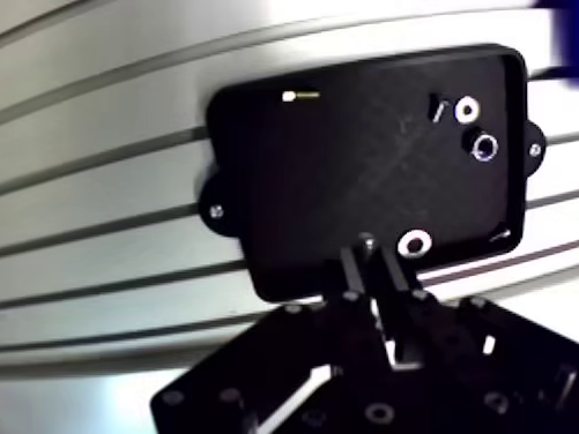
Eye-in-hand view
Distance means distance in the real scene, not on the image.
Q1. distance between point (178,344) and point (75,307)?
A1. 9.1 cm

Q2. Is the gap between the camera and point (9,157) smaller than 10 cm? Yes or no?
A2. no

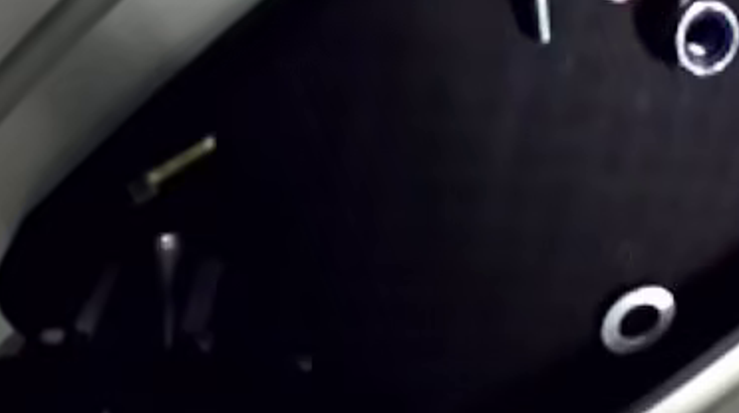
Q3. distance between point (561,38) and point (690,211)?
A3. 6.4 cm

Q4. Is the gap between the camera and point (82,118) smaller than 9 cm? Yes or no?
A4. no

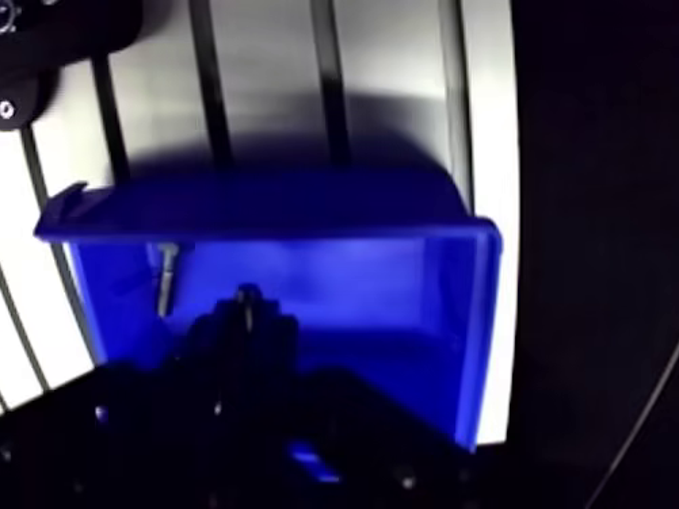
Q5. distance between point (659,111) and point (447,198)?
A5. 115.4 cm

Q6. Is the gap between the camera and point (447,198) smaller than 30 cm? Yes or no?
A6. yes

